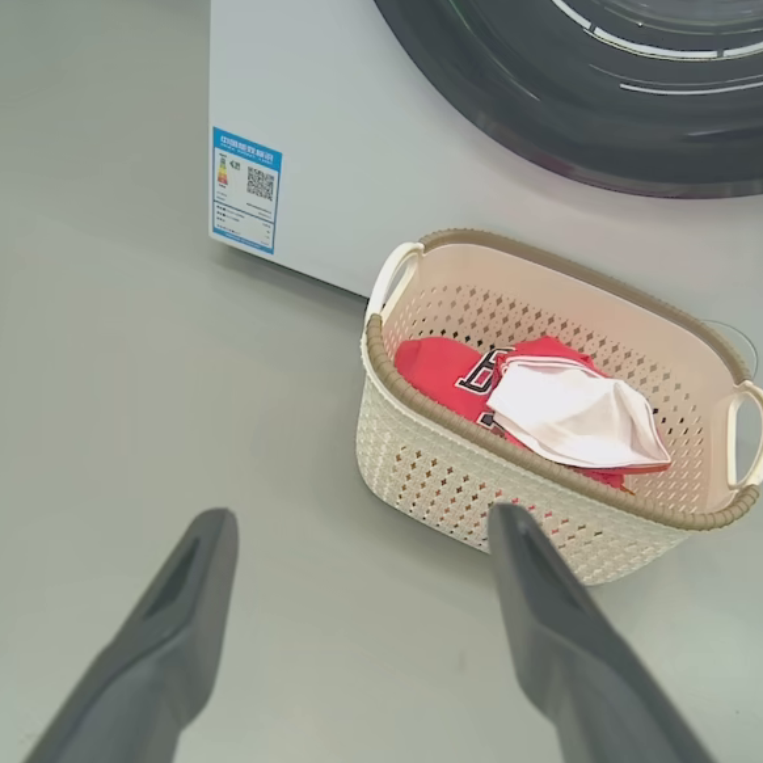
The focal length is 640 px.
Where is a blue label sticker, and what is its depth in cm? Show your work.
Location: (244, 160)
Endpoints: (239, 243), (248, 140)
Apparent size = √((248 − 239)² + (243 − 140)²) = 103 px
True size ≈ 9.4 cm
Depth = focal length × true size / apparent size = 640 × 9.4 / 103 = 58.4 cm
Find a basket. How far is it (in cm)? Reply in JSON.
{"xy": [477, 289], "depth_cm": 53.4}
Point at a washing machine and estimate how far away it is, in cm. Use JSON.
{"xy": [751, 125], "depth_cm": 37.8}
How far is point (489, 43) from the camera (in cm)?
39.7
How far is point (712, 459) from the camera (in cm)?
45.9
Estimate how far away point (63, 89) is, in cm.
75.1
